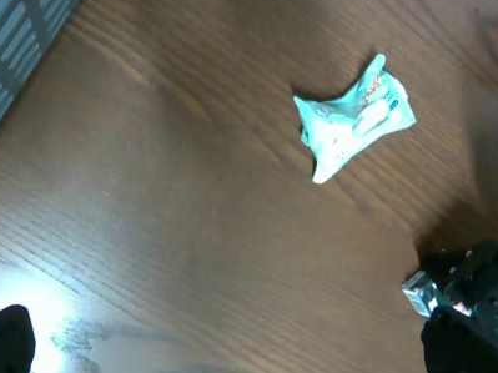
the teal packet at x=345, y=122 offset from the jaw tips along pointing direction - 28 centimeters
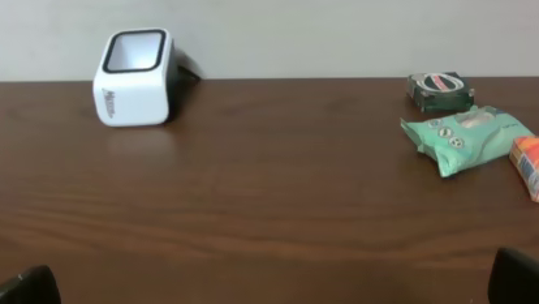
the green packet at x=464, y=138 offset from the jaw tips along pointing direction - 29 centimeters
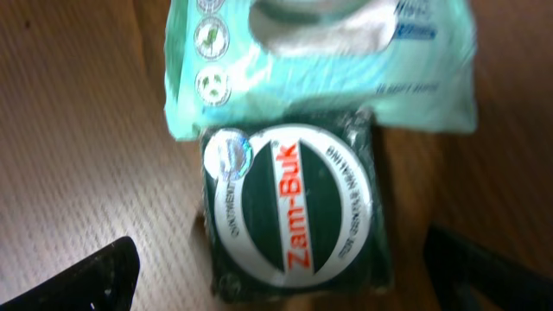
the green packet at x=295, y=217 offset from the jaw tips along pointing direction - 1 centimeter
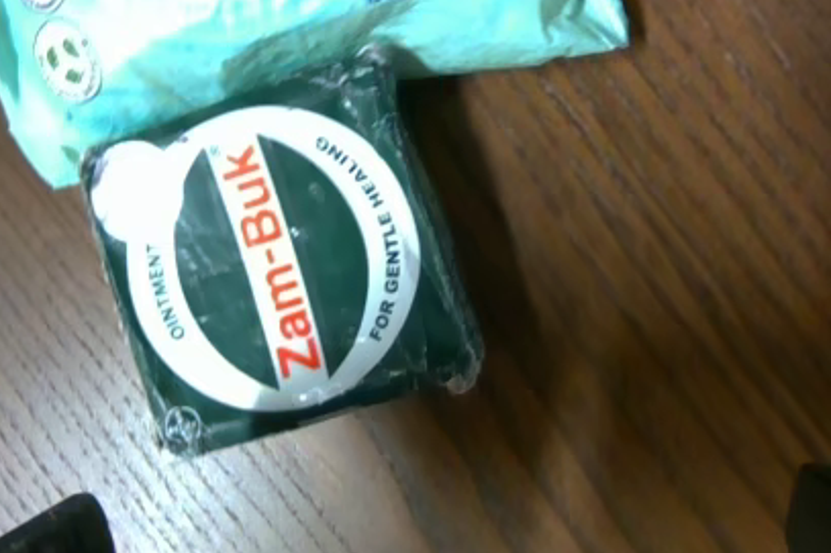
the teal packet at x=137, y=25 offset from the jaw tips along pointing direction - 5 centimeters
